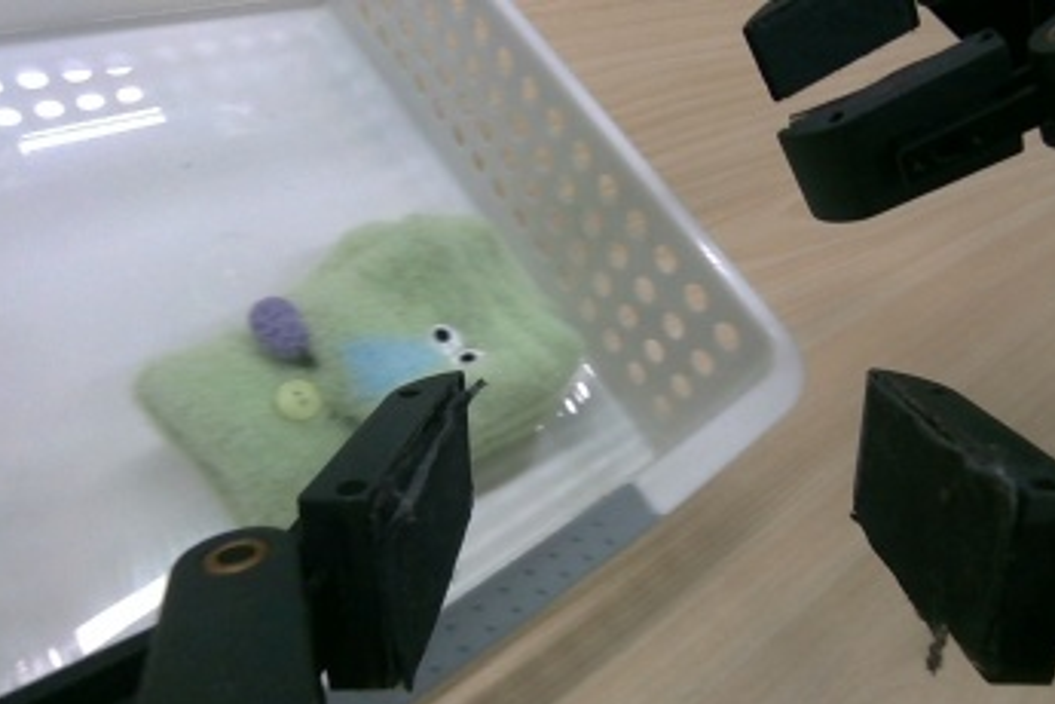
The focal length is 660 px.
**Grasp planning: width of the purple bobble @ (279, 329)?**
1.2 centimeters

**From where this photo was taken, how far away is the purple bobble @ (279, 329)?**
17.6 centimeters

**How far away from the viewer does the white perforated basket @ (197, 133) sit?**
25.1 centimeters

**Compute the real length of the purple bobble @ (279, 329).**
1.8 centimeters

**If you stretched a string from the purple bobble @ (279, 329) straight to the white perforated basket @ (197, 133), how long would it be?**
13.0 centimeters

